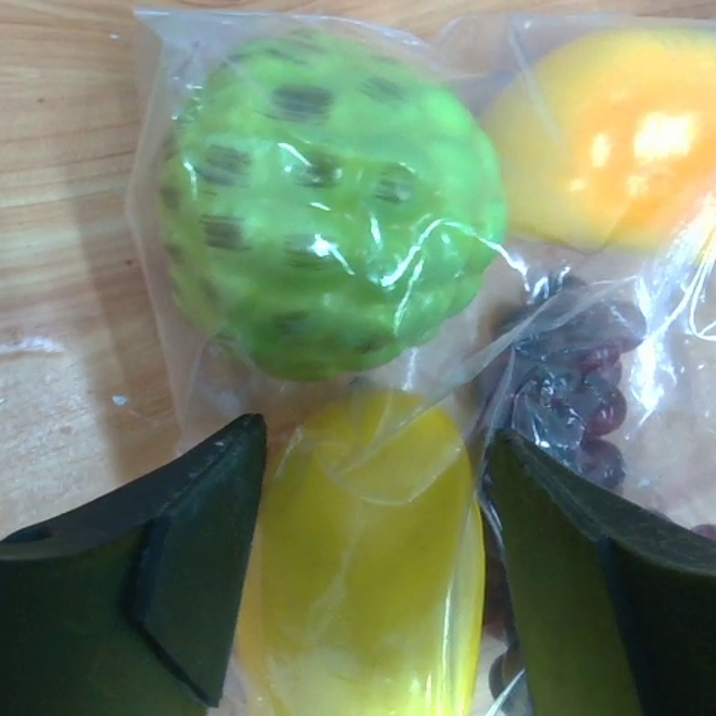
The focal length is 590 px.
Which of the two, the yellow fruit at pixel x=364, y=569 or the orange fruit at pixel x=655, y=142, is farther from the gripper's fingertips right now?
the orange fruit

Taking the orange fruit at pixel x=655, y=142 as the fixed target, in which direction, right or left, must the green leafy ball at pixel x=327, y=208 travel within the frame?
right

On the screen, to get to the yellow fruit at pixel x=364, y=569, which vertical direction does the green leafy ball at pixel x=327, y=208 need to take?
down

